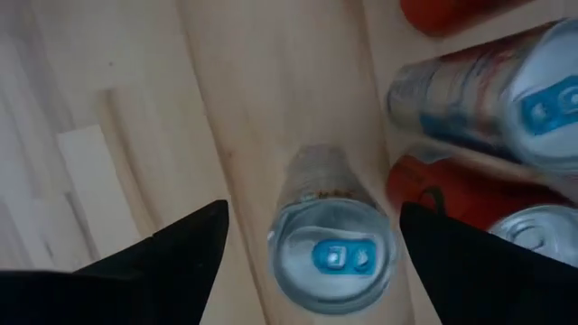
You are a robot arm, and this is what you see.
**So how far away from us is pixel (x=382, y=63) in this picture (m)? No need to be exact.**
The depth is 0.22 m.

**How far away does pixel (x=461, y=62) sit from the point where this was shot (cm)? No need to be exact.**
I'd say 13 cm.

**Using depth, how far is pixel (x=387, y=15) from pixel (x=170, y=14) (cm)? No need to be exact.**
16 cm

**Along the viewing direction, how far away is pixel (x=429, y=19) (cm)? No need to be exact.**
Roughly 19 cm.

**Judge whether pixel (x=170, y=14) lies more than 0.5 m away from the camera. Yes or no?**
No

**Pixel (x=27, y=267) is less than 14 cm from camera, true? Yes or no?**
No

